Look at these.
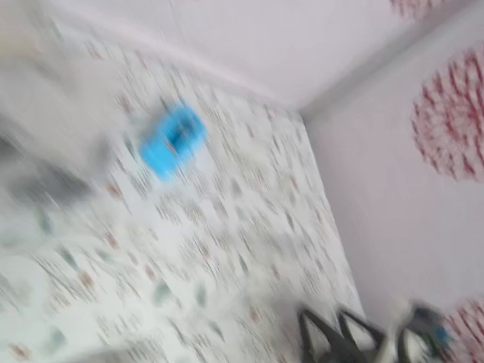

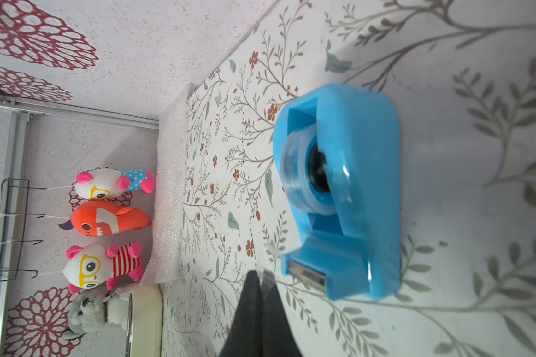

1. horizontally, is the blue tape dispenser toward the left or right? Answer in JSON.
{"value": "right"}
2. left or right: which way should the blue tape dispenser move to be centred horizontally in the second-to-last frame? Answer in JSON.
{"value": "right"}
